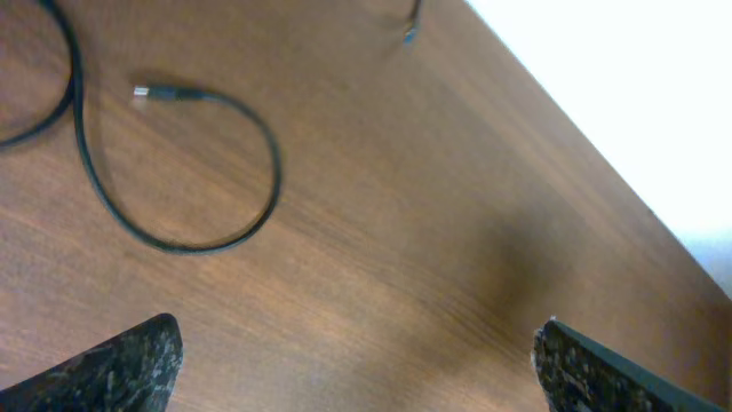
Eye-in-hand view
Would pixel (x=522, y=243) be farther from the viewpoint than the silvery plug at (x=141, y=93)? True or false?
true

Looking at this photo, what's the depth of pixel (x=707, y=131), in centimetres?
It's about 56.6 centimetres away.

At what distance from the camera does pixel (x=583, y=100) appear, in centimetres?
60.6 centimetres or so.

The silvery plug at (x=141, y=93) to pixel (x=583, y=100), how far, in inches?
Approximately 24.7 inches.

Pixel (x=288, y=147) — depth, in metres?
0.369 metres, roughly.

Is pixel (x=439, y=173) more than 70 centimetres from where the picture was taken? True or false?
false

